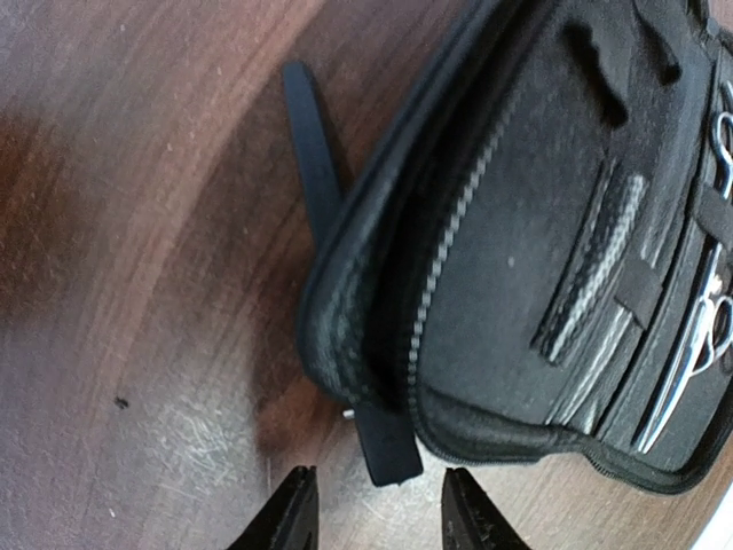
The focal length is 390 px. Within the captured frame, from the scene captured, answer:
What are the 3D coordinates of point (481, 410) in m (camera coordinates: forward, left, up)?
(0.077, -0.022, -0.026)

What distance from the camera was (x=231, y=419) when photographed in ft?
0.335

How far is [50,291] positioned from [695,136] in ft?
0.781

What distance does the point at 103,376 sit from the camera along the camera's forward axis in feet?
0.311

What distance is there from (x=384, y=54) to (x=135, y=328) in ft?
0.352

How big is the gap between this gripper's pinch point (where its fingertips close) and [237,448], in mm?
44

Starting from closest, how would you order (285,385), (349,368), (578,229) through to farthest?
(349,368) → (578,229) → (285,385)

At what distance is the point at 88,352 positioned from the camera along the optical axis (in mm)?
93

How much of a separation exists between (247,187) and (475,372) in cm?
7.4

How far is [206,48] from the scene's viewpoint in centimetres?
9.1

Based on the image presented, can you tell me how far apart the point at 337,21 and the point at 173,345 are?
0.348 ft

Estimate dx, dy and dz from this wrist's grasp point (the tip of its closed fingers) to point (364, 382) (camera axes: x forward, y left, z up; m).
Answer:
(-0.042, 0.003, 0.040)

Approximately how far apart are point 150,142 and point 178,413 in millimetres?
79

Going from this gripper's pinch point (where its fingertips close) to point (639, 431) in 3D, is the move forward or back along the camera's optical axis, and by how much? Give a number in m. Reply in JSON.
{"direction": "forward", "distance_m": 0.026}

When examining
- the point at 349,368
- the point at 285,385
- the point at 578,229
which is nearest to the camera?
the point at 349,368

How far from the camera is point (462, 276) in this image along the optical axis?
60mm

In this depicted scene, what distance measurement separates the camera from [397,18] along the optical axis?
0.325ft

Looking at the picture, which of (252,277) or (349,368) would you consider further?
(252,277)

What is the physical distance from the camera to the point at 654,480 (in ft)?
0.386

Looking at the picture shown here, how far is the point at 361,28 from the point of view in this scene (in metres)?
0.098

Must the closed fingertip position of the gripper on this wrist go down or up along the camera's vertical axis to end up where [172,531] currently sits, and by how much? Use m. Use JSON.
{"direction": "down", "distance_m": 0.031}

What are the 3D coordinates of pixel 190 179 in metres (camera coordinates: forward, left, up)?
(0.095, 0.051, 0.029)

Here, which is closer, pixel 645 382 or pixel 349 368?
pixel 349 368

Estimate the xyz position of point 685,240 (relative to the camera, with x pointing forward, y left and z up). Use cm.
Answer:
(11.4, -11.8, 1.8)

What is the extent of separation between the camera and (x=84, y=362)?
0.306 feet

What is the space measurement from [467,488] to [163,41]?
5.81 inches

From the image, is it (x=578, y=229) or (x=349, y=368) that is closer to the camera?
(x=349, y=368)
